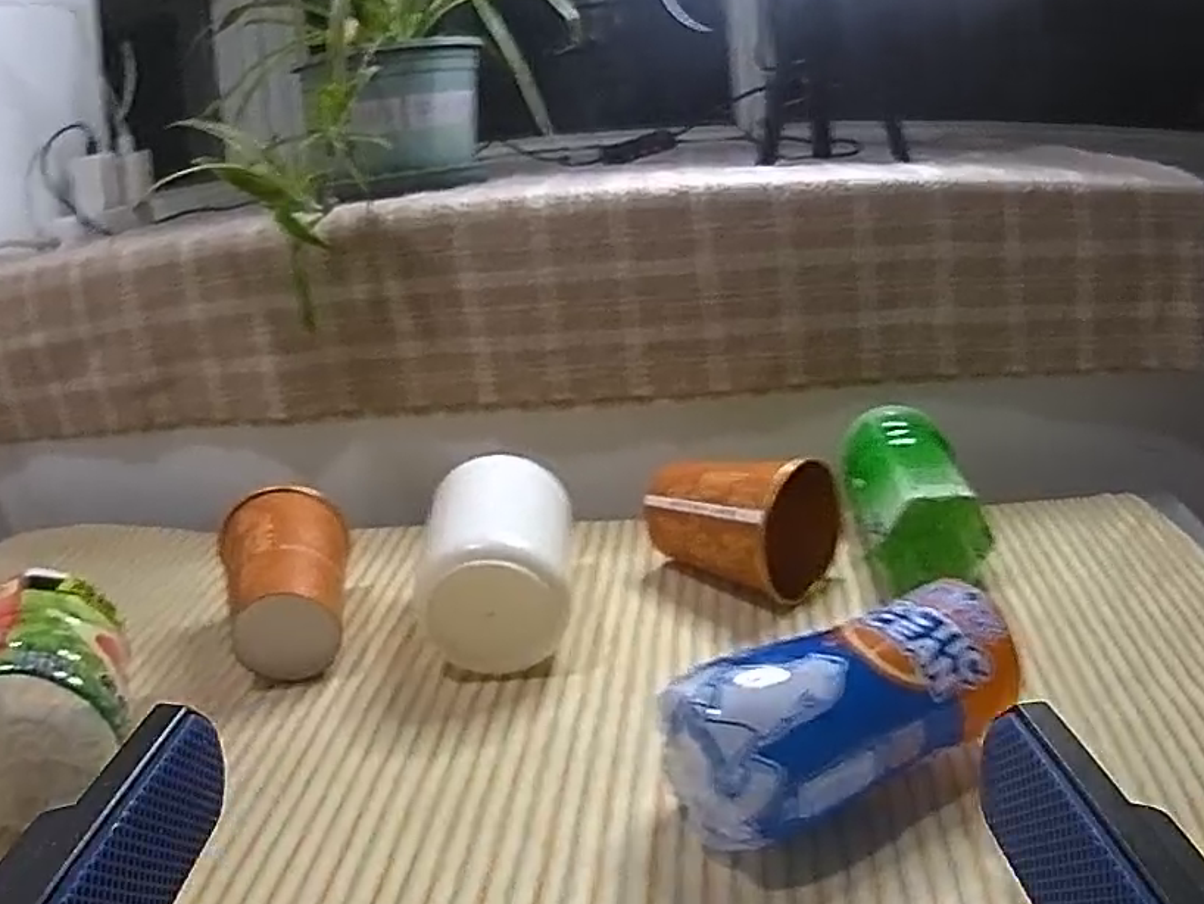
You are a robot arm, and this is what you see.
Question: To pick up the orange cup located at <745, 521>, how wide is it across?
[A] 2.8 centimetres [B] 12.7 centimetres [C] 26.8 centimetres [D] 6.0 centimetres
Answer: [D]

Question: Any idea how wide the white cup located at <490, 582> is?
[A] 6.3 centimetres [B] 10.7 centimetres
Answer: [A]

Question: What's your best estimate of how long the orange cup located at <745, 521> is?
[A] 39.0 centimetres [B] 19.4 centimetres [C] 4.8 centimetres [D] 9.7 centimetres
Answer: [D]

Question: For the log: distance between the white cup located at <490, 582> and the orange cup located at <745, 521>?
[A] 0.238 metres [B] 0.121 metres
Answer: [B]

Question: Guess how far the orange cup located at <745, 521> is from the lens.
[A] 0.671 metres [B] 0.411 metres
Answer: [B]

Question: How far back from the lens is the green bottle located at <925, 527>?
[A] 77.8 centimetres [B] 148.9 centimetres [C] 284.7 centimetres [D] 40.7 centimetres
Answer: [D]

